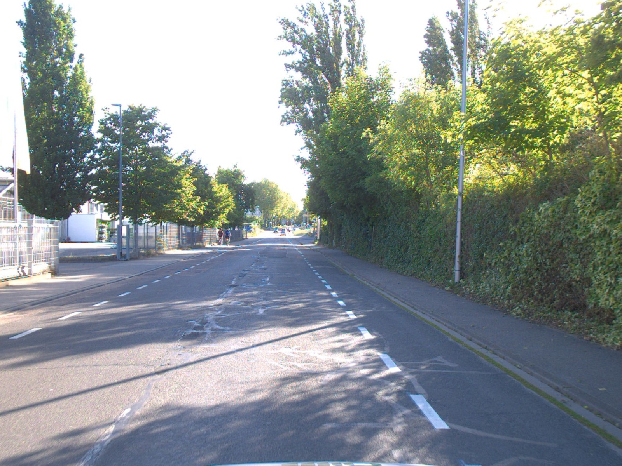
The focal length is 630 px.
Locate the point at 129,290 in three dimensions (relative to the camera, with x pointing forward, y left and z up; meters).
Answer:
(16.12, 4.70, -1.42)

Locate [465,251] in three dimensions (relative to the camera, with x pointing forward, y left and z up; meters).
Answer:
(15.83, -3.87, -0.44)

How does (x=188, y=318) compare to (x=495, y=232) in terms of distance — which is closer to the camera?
(x=188, y=318)

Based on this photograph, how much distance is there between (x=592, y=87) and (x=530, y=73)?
3148 millimetres

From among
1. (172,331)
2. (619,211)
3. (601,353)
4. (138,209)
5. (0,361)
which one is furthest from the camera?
(138,209)

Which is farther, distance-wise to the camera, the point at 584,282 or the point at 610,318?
the point at 584,282

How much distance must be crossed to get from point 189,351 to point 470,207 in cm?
971

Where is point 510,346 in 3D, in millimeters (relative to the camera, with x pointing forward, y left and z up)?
(8337, -2629, -1430)

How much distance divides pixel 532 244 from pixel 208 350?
6.29 meters

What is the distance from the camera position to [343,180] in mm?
28616

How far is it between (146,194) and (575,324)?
96.7 ft

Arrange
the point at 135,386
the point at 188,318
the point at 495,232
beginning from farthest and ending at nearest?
the point at 495,232, the point at 188,318, the point at 135,386

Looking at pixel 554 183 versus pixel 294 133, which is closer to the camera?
pixel 554 183

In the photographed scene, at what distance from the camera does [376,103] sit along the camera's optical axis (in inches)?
1116

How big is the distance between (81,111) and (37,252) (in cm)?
1265

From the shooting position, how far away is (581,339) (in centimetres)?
865

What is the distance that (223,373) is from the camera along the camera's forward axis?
22.0 ft

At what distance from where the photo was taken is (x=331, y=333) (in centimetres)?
934

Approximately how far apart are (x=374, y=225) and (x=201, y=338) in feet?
81.4

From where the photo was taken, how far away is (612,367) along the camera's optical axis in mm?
7003

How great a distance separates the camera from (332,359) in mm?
7463

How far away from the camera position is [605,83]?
884 centimetres

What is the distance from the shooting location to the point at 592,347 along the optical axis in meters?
8.07
